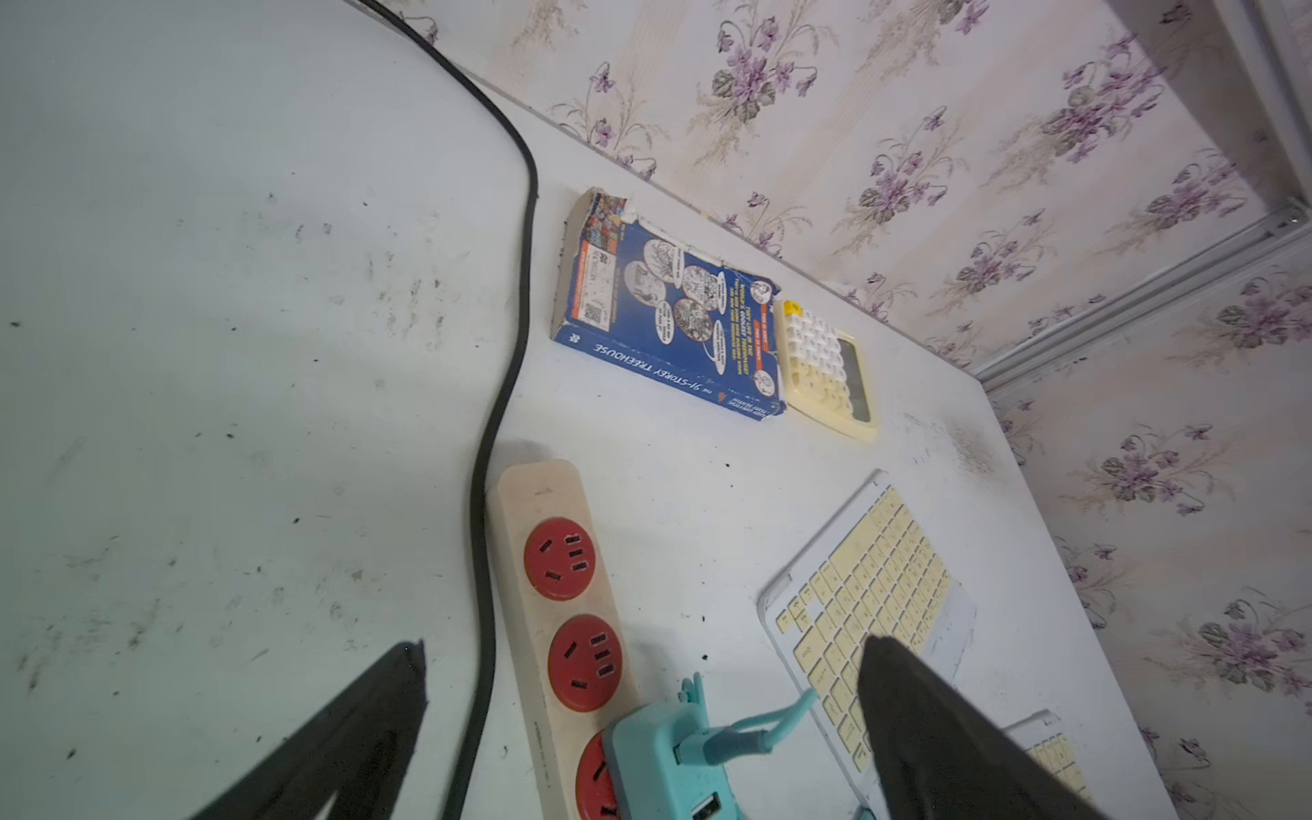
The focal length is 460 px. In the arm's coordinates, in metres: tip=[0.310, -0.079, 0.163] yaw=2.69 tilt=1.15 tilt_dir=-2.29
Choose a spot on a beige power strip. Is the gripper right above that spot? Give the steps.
Beige power strip: pixel (540, 544)
Going straight down, the gripper lands at: (474, 709)
Offset right in the picture ≈ 0.011 m
Offset up in the picture ≈ 0.061 m
Picture right, in the arm's axes = (cos(yaw), sin(yaw)) = (cos(2.69), sin(2.69)) = (-0.900, 0.436)
Picture up, in the arm's axes = (-sin(yaw), cos(yaw)) = (-0.436, -0.900)
Move = offset right × picture right + offset up × picture up = 0.011 × (-0.900, 0.436) + 0.061 × (-0.436, -0.900) = (-0.036, -0.050) m
Target = tip + move = (0.310, -0.079) + (-0.036, -0.050) = (0.274, -0.129) m
Distance to move = √((-0.036)² + (-0.050)²) = 0.062 m
Lined up (within 0.02 m)? 0.062 ≥ 0.02, so no
